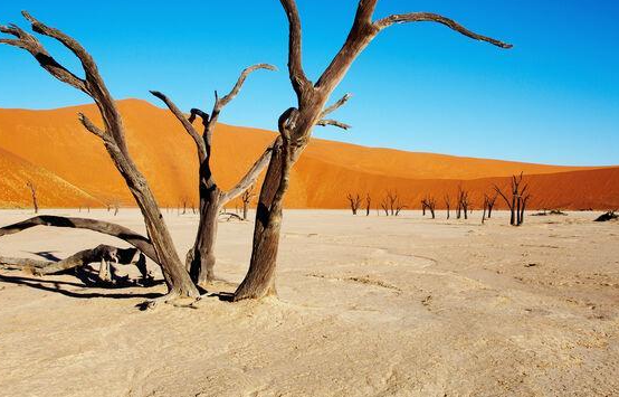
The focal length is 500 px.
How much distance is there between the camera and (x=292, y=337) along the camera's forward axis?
4898 millimetres

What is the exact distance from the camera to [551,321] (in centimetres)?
571

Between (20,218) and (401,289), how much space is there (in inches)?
1155

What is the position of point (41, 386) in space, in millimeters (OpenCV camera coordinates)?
(-1935, 1354, 3751)

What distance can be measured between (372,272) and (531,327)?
4.35m

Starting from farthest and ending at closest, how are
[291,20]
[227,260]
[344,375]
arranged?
[227,260]
[291,20]
[344,375]

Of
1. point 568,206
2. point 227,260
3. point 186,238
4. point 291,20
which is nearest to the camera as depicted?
point 291,20

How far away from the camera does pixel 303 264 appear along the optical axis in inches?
415

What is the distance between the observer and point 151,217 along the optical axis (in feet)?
18.6

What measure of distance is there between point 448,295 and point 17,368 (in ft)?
17.5

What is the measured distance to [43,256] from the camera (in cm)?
1138

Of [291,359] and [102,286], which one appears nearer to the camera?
[291,359]

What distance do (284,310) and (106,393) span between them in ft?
7.41

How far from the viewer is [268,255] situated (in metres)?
5.57

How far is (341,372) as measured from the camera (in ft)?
13.1

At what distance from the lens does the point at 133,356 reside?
4.41 meters

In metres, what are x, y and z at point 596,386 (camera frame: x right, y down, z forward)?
(2.17, 1.41, 3.77)

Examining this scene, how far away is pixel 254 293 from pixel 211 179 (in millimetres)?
1724

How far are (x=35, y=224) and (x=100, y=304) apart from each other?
1.29 m

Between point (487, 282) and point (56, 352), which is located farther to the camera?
point (487, 282)

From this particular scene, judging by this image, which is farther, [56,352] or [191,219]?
[191,219]

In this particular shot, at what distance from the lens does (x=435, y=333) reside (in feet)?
16.8

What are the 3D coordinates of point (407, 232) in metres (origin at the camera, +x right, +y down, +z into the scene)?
(4.30, 1.45, 21.79)
